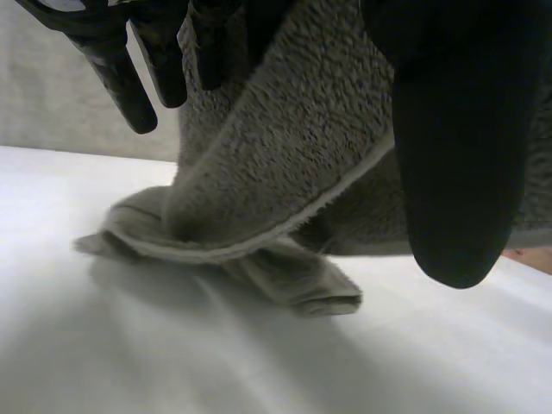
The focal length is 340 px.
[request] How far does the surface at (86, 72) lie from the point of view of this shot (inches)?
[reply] 21.3 in
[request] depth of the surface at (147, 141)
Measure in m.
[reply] 0.635 m
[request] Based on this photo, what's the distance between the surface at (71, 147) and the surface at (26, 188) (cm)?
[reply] 19.7 cm
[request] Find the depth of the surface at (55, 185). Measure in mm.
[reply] 420 mm
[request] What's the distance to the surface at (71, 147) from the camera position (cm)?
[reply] 56.2 cm
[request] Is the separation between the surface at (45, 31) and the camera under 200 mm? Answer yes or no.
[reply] no
